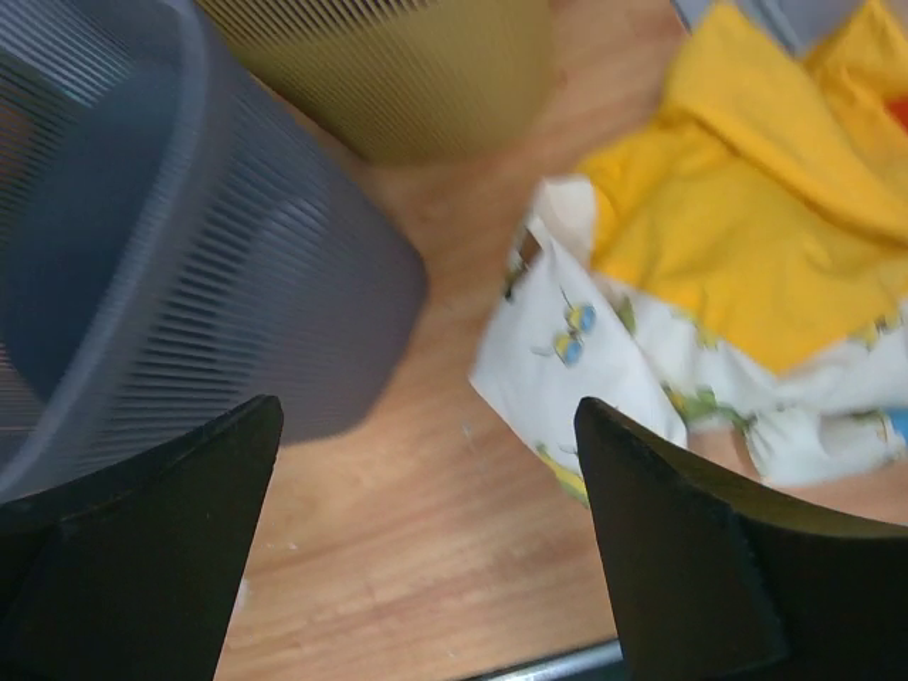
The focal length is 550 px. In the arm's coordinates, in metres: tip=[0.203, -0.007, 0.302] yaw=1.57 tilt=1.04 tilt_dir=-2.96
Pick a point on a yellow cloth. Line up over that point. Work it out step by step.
Yellow cloth: pixel (755, 206)
Going straight down, the gripper lands at: (550, 416)
Offset right in the image: about 0.136 m
Offset up in the image: about 0.129 m
Image right, in the arm's axes = (cos(yaw), sin(yaw)) = (cos(1.57), sin(1.57)) = (0.001, 1.000)
Image up, in the arm's axes = (-sin(yaw), cos(yaw)) = (-1.000, 0.001)
Move = offset right * image right + offset up * image up = 0.136 * (0.001, 1.000) + 0.129 * (-1.000, 0.001) = (-0.129, 0.136) m
Target = tip + move = (0.203, -0.007) + (-0.129, 0.136) = (0.074, 0.129) m
Length of the move = sqrt((-0.129)^2 + 0.136^2) = 0.187 m
Lined up before moving (within 0.02 m)? 0.187 >= 0.02, so no
